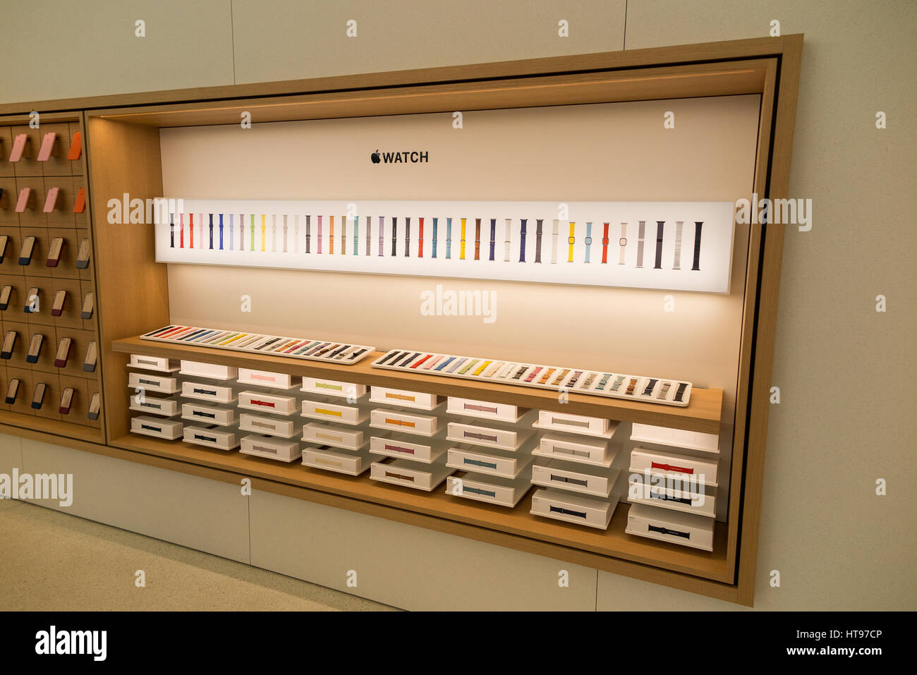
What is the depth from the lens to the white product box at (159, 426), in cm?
306.4
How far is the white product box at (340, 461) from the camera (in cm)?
265.0
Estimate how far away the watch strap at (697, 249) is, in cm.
214.8
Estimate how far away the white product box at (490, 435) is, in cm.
236.5
